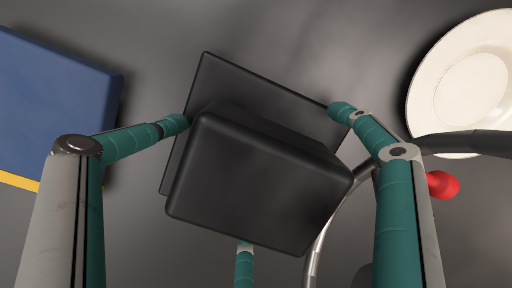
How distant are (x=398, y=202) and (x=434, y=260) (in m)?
0.017

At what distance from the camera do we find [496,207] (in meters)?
0.220

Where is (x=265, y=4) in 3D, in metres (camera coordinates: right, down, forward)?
(0.007, -0.106, 0.152)

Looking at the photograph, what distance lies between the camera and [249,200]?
0.419ft

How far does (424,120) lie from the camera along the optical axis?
0.173 m

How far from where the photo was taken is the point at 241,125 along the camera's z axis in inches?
4.62

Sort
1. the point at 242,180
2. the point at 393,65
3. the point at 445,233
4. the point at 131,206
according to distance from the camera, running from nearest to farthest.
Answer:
1. the point at 242,180
2. the point at 393,65
3. the point at 131,206
4. the point at 445,233

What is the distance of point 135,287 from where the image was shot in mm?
250

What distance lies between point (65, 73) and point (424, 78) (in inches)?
10.89

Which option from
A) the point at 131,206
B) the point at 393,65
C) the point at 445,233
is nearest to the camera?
the point at 393,65

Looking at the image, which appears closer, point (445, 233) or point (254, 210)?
point (254, 210)

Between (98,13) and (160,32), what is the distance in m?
0.046

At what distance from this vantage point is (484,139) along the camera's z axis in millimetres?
86

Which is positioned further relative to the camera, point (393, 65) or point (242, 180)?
point (393, 65)

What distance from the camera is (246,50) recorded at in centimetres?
16.2

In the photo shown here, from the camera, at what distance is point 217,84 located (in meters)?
0.159

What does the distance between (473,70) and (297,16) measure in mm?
154

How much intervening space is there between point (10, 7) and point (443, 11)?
330mm

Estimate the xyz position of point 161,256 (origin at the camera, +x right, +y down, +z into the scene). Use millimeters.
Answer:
(-111, 132, 234)

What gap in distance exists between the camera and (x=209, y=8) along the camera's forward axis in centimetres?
15.2

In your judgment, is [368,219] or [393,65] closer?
[393,65]

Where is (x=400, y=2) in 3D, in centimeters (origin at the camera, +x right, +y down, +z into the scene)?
(11.1, -10.9, 15.3)

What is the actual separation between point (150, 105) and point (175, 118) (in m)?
0.047
